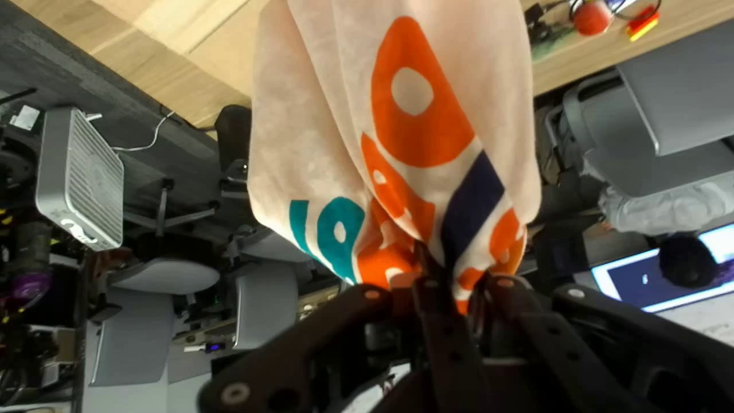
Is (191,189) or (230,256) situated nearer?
(230,256)

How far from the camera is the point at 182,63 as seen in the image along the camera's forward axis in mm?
902

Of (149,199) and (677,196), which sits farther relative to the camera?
(149,199)

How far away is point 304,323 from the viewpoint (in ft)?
0.347

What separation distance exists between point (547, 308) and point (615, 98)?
2.005m

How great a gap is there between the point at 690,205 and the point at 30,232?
10.485 feet

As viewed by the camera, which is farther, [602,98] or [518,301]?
[602,98]

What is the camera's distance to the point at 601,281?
2.400 meters

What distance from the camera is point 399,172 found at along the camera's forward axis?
14.7cm

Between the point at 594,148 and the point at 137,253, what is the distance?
2.753 meters

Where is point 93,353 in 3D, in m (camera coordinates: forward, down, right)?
(2.328, 0.797, -1.520)

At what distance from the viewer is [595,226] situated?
7.664 feet

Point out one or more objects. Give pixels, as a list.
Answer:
- peach shirt (321, 132)

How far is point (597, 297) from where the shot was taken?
11.8 centimetres

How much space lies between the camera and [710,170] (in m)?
1.591

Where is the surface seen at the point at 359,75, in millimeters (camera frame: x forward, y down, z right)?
(152, -48, -3)

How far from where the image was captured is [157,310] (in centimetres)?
259.0

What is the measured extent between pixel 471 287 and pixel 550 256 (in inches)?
99.48
